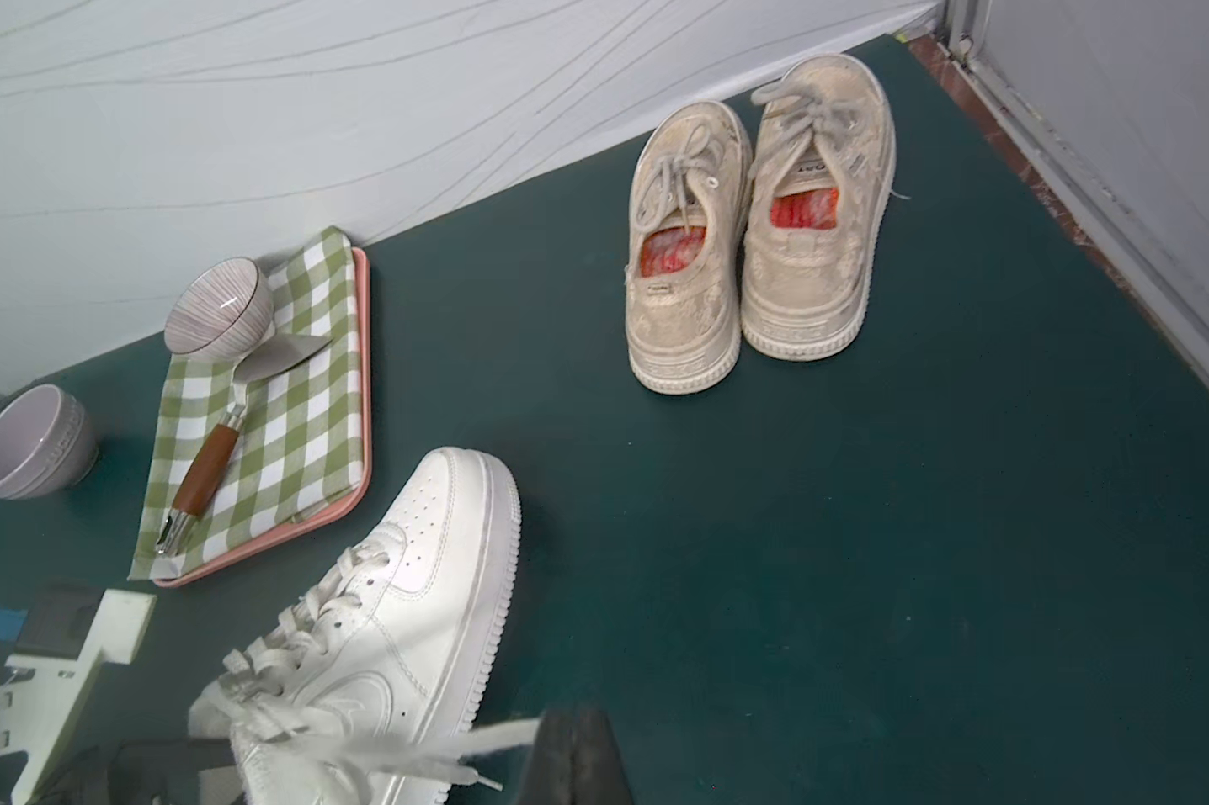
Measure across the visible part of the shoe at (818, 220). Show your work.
True size ≈ 21.5 cm
Endpoints: (812, 359), (826, 55)
Size in pixels = √((826 − 812)² + (359 − 55)²) = 304 px
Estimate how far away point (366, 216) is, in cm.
61.7
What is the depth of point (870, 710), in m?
0.286
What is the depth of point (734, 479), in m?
0.366
